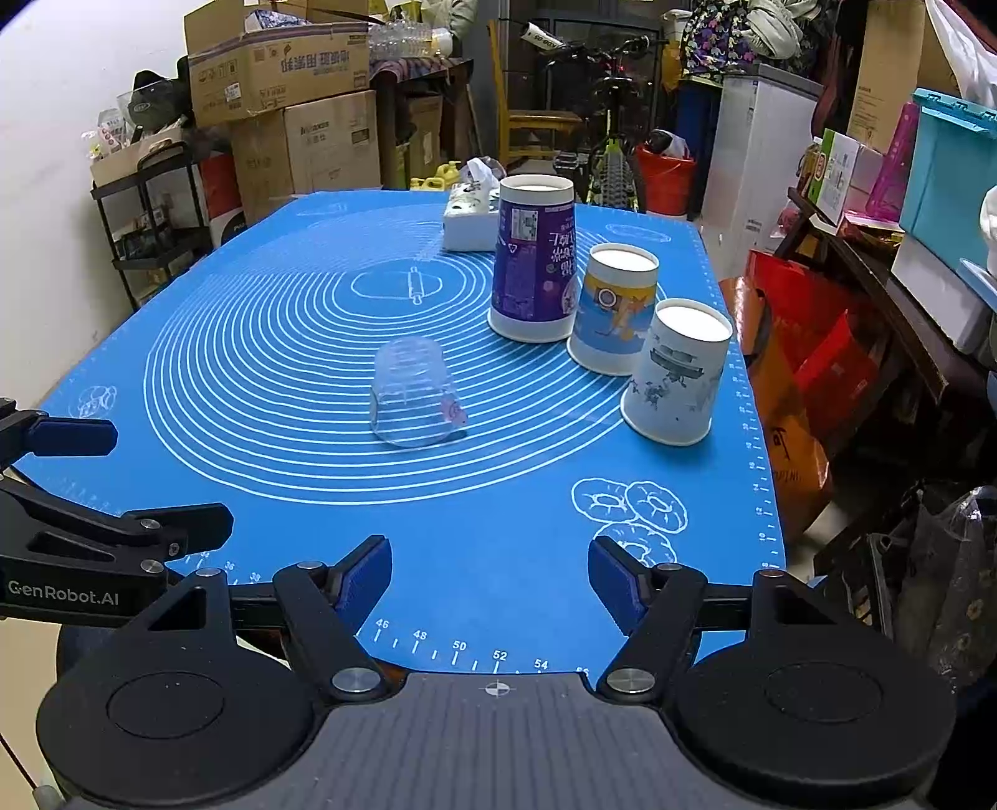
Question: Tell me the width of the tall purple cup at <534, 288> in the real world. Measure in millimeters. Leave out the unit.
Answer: 61

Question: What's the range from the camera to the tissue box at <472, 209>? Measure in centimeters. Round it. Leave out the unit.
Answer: 47

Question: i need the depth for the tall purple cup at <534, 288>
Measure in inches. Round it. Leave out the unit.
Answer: 13

